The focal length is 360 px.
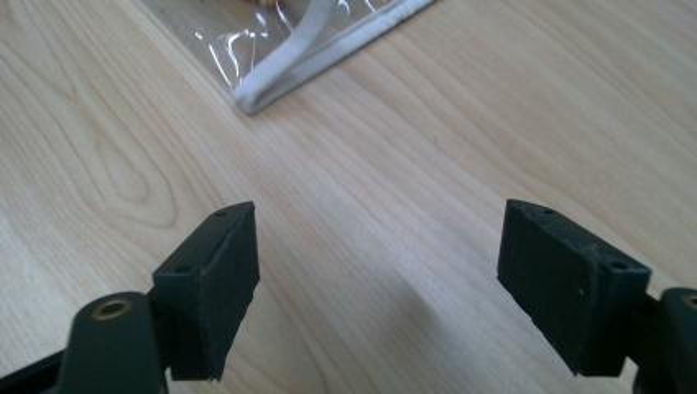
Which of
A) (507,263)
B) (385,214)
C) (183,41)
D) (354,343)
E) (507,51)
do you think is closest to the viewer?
(507,263)

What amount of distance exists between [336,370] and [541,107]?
0.156 metres

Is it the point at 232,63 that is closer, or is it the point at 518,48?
the point at 232,63

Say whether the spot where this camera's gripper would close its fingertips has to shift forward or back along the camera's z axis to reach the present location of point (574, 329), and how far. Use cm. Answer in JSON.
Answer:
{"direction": "back", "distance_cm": 4.4}

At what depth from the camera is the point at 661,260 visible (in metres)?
0.150

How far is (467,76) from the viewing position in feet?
0.584

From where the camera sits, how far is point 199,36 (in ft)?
0.526

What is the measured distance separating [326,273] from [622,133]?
0.166m

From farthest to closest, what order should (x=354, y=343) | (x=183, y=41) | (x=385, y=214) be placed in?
(x=183, y=41) → (x=385, y=214) → (x=354, y=343)

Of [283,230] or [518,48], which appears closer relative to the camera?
[283,230]

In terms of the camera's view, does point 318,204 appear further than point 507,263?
Yes

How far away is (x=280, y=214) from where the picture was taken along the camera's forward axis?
0.131 meters

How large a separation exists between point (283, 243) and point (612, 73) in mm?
205

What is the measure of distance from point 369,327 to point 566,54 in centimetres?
18.7

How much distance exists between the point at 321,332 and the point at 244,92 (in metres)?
0.094

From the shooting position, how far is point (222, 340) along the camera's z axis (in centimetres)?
7.0

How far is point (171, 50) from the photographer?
6.09 inches

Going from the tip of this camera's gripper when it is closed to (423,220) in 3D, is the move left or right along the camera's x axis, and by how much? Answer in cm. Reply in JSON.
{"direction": "right", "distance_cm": 2.0}

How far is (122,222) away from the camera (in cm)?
12.0

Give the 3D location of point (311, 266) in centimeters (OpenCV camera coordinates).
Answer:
(-1.3, 2.4, 12.4)

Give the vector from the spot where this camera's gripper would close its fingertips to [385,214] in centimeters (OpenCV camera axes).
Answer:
(0.5, 0.0, 2.5)

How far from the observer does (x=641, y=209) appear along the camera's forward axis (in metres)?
0.160

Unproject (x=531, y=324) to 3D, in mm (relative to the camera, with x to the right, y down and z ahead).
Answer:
(66, 46, 128)

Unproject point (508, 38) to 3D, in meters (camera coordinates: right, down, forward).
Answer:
(0.089, -0.088, 0.197)

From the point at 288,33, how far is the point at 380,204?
0.096 meters

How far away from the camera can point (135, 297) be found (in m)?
0.062

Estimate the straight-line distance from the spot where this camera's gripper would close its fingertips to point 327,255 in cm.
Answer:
2.6
